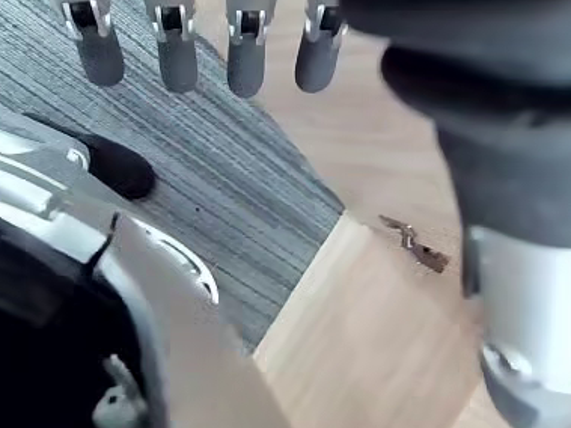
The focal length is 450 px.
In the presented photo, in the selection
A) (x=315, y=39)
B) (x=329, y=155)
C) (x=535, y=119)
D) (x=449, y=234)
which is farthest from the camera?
(x=329, y=155)

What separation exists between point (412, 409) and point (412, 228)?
373 mm

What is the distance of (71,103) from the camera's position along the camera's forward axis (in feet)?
1.805

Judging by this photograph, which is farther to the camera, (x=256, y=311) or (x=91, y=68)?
(x=256, y=311)

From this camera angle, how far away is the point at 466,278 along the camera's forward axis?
0.222ft

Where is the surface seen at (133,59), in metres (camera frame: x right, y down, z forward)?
(-0.200, -0.204, 0.570)

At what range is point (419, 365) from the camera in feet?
2.570

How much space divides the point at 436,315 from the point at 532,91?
777mm

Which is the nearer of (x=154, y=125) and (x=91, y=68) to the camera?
(x=91, y=68)

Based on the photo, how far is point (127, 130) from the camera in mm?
587

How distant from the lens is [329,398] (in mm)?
726

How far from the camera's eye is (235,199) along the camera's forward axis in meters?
0.674

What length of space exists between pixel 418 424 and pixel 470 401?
0.102 metres

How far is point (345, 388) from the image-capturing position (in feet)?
2.412

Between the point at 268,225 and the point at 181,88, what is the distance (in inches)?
21.12

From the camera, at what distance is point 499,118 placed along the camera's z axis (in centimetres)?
4.7

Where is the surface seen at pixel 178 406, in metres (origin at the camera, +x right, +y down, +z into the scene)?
(-0.017, 0.031, 0.076)

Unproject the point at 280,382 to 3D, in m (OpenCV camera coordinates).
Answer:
(-0.009, 0.237, 0.685)

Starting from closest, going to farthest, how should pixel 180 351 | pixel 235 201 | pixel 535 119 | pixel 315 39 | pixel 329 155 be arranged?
pixel 535 119 → pixel 180 351 → pixel 315 39 → pixel 329 155 → pixel 235 201

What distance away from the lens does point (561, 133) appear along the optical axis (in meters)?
0.044

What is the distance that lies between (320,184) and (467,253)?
66.7 cm

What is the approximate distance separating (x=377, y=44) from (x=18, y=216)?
27.7 cm

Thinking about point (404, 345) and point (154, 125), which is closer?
point (154, 125)
